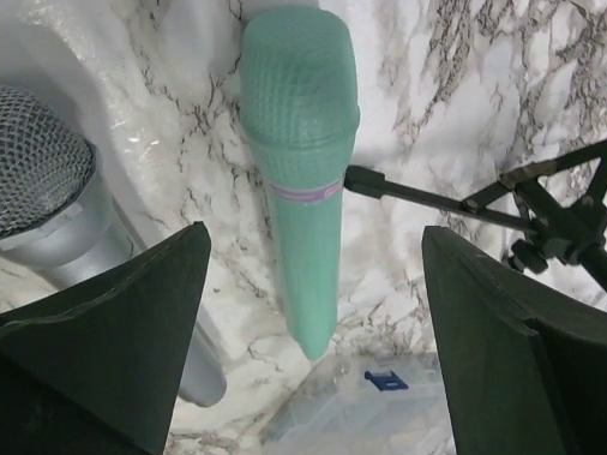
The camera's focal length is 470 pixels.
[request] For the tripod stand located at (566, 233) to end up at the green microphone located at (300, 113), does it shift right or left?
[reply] left
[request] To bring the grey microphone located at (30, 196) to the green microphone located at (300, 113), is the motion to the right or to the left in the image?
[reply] right
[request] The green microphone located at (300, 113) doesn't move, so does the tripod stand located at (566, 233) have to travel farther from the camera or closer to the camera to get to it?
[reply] closer
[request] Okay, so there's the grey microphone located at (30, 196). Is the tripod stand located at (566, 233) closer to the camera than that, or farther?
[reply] farther
